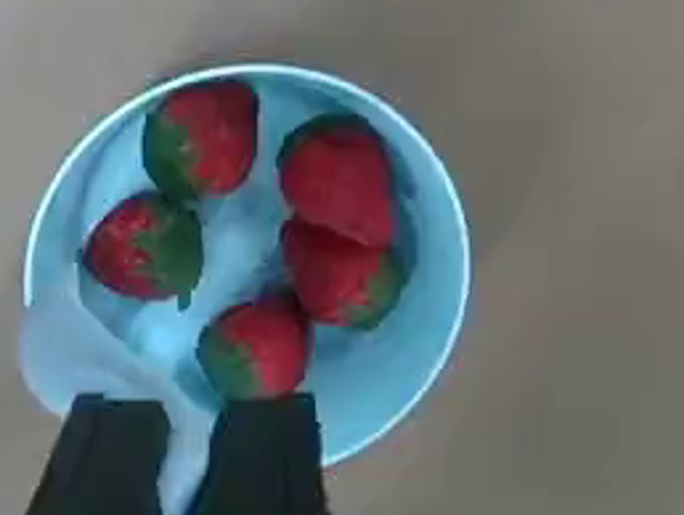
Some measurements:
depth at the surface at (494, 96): 32.1 cm
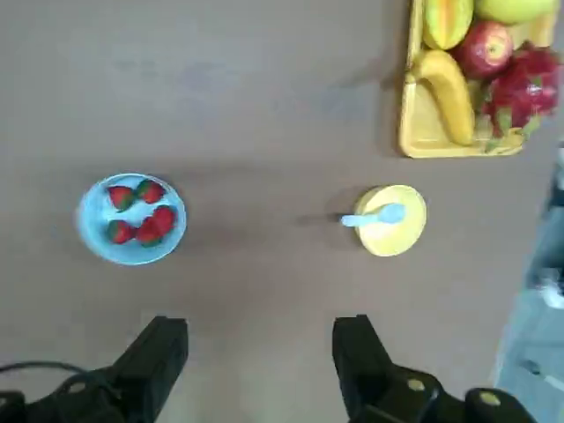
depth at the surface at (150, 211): 46.0 cm
